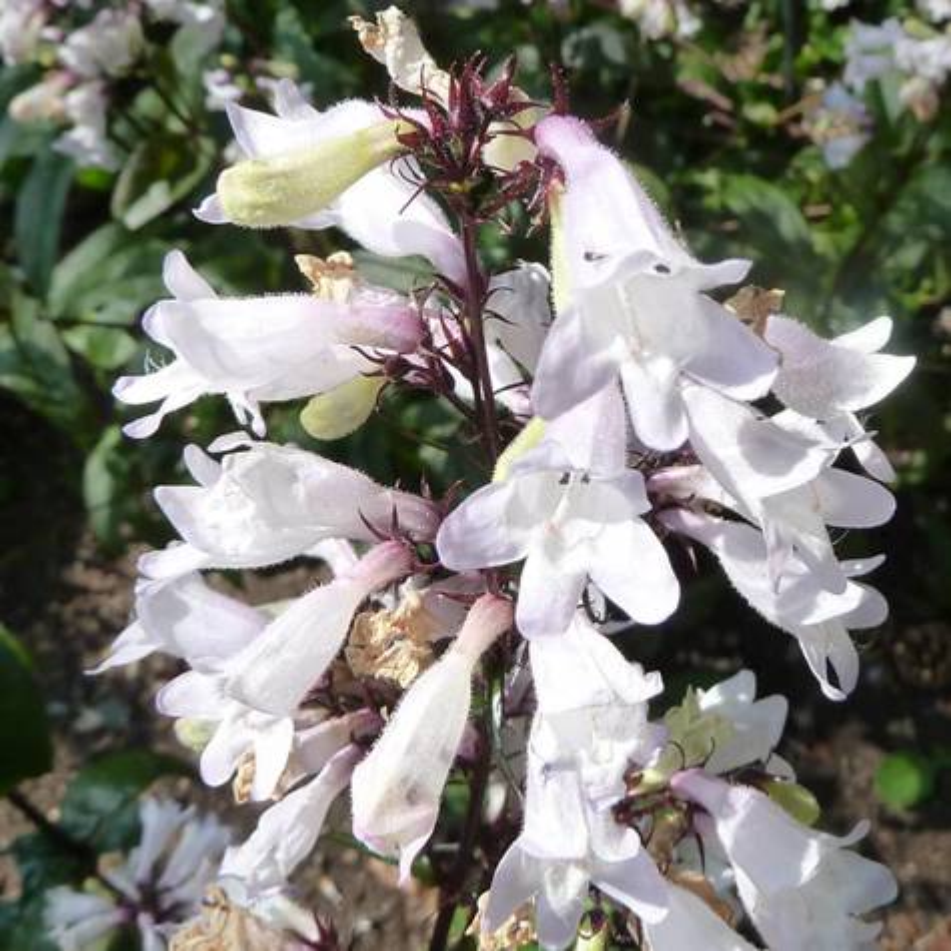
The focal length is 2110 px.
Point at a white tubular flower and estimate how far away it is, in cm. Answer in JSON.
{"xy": [633, 301], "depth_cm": 17.1}
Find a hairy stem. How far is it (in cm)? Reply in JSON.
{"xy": [479, 337], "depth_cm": 19.0}
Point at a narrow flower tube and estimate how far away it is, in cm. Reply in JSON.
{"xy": [261, 347], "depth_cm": 18.5}
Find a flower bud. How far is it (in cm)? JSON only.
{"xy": [423, 743], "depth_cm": 18.7}
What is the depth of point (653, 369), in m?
0.169
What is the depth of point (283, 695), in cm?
19.0
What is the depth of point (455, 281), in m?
0.194
